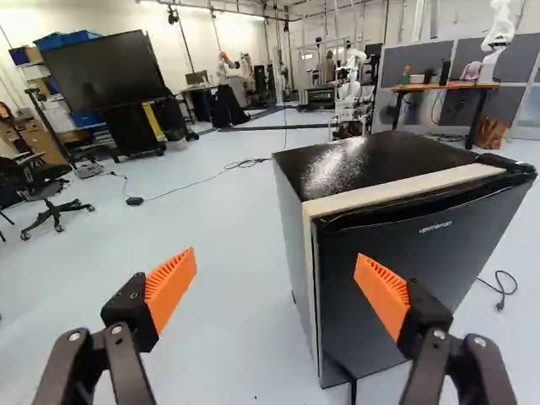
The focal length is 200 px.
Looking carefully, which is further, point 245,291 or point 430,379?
point 245,291

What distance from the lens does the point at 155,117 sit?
4193 millimetres

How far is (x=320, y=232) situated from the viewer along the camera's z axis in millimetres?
347

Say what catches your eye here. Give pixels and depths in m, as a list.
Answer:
- pale floor [236,353]: 0.891 m
- hinge-like fitting [506,163]: 0.406 m

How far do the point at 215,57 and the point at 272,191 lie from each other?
6010 millimetres

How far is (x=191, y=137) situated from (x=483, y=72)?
5.011m

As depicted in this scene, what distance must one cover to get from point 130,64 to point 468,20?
866.2 cm

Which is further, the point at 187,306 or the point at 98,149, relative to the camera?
the point at 98,149

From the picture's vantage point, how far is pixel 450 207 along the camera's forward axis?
1.210ft

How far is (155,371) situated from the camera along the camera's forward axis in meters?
0.862

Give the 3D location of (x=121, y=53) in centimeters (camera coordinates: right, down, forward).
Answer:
(-203.7, -204.3, 253.8)

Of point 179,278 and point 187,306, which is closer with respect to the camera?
point 179,278

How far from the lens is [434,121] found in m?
2.940

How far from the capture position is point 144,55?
2.569 m

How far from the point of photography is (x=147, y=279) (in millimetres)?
135

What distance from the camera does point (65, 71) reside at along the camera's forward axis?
2590mm

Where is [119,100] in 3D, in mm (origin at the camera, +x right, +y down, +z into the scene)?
(-2311, -1596, 2869)

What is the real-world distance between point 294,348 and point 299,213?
0.745 meters
